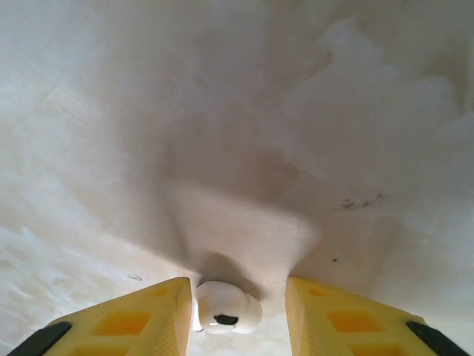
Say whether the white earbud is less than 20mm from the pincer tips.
yes
